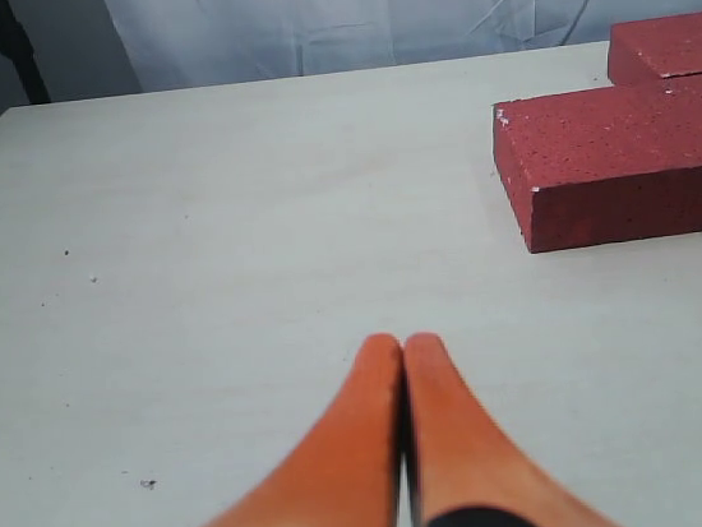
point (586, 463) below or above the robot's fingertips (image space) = below
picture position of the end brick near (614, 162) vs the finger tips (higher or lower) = higher
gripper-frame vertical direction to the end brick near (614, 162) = down
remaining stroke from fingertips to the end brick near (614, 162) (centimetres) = 28
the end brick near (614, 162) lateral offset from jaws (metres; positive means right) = +0.13
